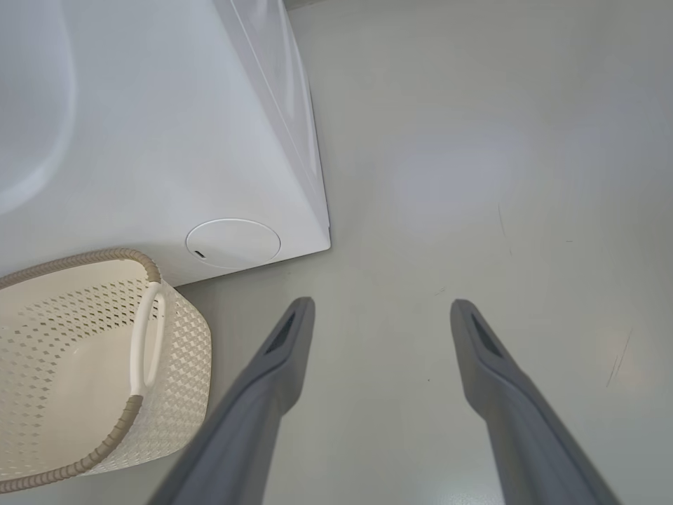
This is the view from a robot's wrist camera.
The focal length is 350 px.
**Say which is nearer to the lens: the spot at pixel (640, 283) or the spot at pixel (554, 205).**
The spot at pixel (640, 283).

**Nearer to camera: the spot at pixel (472, 30), or the spot at pixel (34, 432)?**
The spot at pixel (34, 432).

**Ranking the spot at pixel (452, 452) and the spot at pixel (585, 223) by distance from the camera, which comes out farther?**
The spot at pixel (585, 223).

**the depth at the spot at pixel (261, 62)? Use millimetres. Roughly is fine.**
286 mm.

**Please determine how far apart the spot at pixel (554, 205) and the spot at pixel (640, 283) are. Use millimetres. Roughly is fine.**
119 mm.

